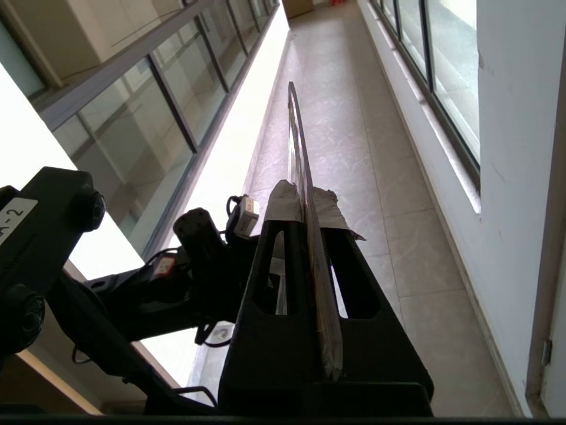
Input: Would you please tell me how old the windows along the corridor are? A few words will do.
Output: Can't tell from the photo.
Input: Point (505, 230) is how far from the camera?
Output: 0.9 metres
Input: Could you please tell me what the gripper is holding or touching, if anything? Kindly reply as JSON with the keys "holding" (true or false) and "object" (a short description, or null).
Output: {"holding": true, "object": "thin, flat panel or disc seen edge-on"}
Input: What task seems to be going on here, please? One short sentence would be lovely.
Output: A robot seems to be holding or carrying a thin, flat object in a corridor.
